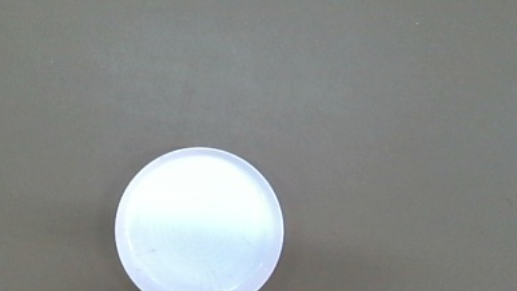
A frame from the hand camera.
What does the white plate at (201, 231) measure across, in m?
The white plate at (201, 231) is roughly 0.184 m across.
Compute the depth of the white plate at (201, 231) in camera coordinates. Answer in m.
The depth of the white plate at (201, 231) is 0.582 m.
